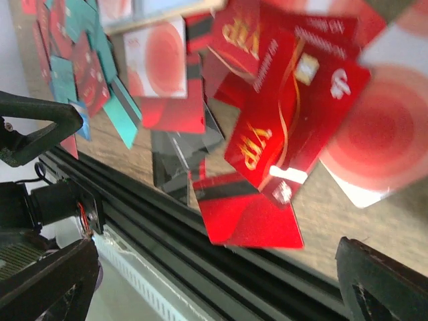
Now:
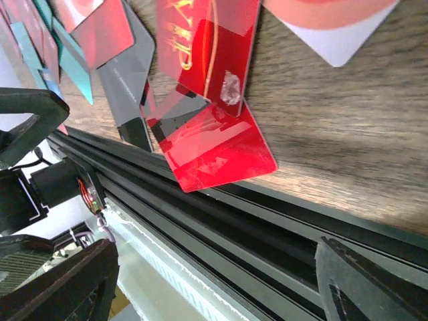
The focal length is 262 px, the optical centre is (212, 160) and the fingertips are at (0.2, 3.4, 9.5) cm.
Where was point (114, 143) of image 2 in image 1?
[139, 184]
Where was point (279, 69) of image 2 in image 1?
[320, 193]
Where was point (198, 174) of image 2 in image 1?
[232, 234]
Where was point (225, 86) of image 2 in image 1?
[278, 189]
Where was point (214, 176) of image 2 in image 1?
[247, 239]
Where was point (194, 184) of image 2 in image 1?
[224, 239]
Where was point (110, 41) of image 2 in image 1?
[178, 122]
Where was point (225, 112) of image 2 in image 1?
[273, 203]
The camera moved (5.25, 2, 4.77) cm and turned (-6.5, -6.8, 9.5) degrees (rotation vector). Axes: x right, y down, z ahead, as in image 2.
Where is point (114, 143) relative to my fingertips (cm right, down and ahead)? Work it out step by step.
Match in image 1: (139, 184)
Lens distortion: small
With the camera's turn undone = (139, 184) rotated by (6.5, 6.8, -9.5) degrees = (174, 163)
Disparity in x = 174 - 114 = 60 px
Pixels from centre = 174 - 212 = -38 px
Depth = (focal length * move right - pixels from centre * move ahead) / disparity = (262 * 5.25 - (-38) * 4.77) / 60 = (1375.5 - (-181.26)) / 60 = 1556.76 / 60 = 25.9 cm
Right of the camera ≈ -9.9 cm
Down from the camera ≈ -1.7 cm
From the fingertips = (right, down, depth) - fingertips = (-9.9, -1.7, 25.9) - (0.2, 3.4, 9.5) = (-10.1, -5.1, 16.4) cm
Between the fingers? no
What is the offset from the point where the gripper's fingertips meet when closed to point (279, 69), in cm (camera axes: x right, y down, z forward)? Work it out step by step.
Match in image 1: (320, 193)
Lens distortion: small
With the camera's turn undone = (320, 193) rotated by (6.5, 6.8, -9.5) degrees = (360, 142)
Disparity in x = 360 - 279 = 81 px
Pixels from centre = 360 - 212 = 148 px
Depth = (focal length * move right - pixels from centre * move ahead) / disparity = (262 * 5.25 - 148 * 4.77) / 81 = (1375.5 - 705.96) / 81 = 669.54 / 81 = 8.3 cm
Right of the camera = (x - centre x) * depth / focal length = (279 - 212) * 8.3 / 262 = 2.1 cm
Down from the camera = (y - centre y) * depth / focal length = (69 - 160) * 8.3 / 262 = -2.9 cm
From the fingertips = (right, down, depth) - fingertips = (2.1, -2.9, 8.3) - (0.2, 3.4, 9.5) = (1.9, -6.3, -1.2) cm
Between the fingers? no
